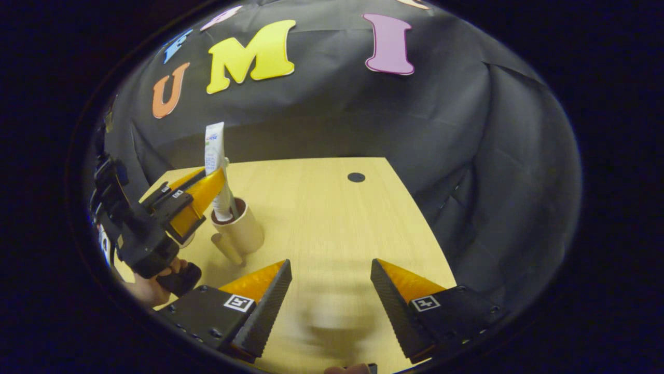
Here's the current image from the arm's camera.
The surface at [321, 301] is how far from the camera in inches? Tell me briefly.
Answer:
The range from the camera to the surface at [321, 301] is 8.2 inches.
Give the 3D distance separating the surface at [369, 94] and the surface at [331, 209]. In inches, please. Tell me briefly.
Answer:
Straight-line distance, the surface at [369, 94] to the surface at [331, 209]: 16.2 inches.
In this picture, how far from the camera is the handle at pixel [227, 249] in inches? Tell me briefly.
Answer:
From the viewpoint of this photo, the handle at pixel [227, 249] is 8.7 inches away.
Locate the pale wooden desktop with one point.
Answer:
[332, 218]
